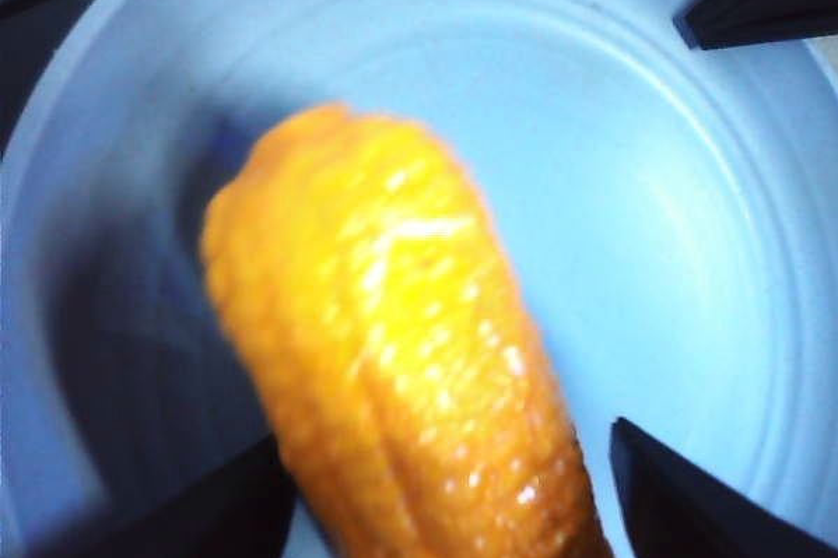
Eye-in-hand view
Find the offset of the plate at pixel (689, 200) from the fingertip point, expressed in the gripper frame.
Options: left by 6.7 cm; up by 2.9 cm; forward by 8.1 cm | right by 6.7 cm; up by 2.9 cm; forward by 8.1 cm | left by 6.7 cm; down by 2.9 cm; forward by 8.1 cm | right by 6.7 cm; down by 2.9 cm; forward by 8.1 cm

right by 6.7 cm; up by 2.9 cm; forward by 8.1 cm

